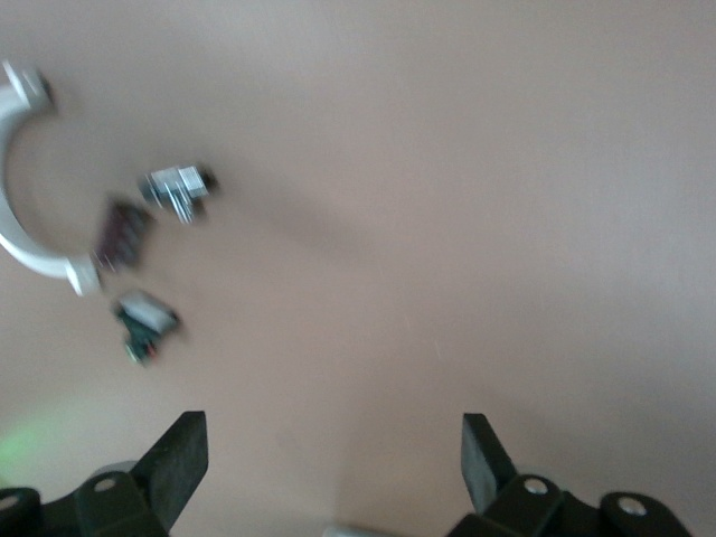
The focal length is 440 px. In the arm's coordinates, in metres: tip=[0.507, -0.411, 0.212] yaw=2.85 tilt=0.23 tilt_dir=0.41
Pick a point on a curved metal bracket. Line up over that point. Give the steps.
Curved metal bracket: pixel (26, 95)
Where the gripper would land: (393, 286)
Offset right in the picture: about -0.315 m
Offset up in the picture: about 0.169 m
Picture right, in the arm's axes = (cos(yaw), sin(yaw)) = (cos(2.85), sin(2.85)) = (-0.958, 0.287)
Picture up, in the arm's axes = (-sin(yaw), cos(yaw)) = (-0.287, -0.958)
Move = offset right * picture right + offset up * picture up = -0.315 * (-0.958, 0.287) + 0.169 * (-0.287, -0.958) = (0.253, -0.252) m
New position = tip + move = (0.507, -0.411) + (0.253, -0.252) = (0.760, -0.663) m
Length of the move = sqrt(0.253^2 + (-0.252)^2) = 0.357 m
Lined up already (within 0.02 m)? 0.357 >= 0.02, so no
